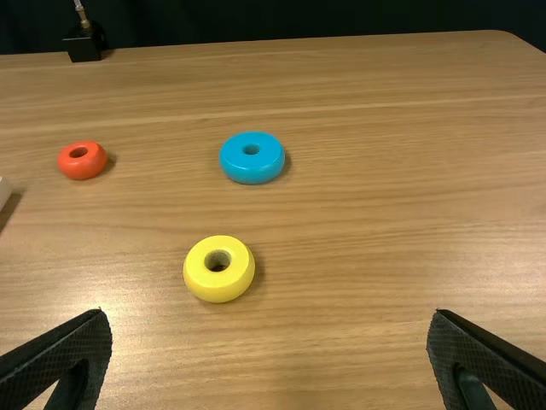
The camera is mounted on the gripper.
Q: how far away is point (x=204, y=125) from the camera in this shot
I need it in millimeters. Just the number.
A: 379
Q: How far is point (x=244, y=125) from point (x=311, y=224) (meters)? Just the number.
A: 0.162
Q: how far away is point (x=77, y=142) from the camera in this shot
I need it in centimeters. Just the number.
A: 36.3
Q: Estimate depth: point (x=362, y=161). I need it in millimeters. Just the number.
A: 328
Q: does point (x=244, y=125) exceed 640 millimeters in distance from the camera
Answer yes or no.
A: no
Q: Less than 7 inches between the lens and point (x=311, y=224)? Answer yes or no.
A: no
